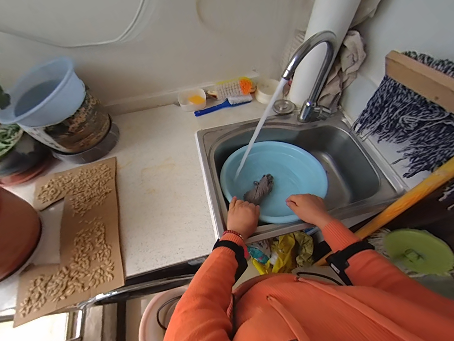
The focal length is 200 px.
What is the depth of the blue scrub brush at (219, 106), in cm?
76.3
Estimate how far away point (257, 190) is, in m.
0.701
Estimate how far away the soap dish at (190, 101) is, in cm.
77.3
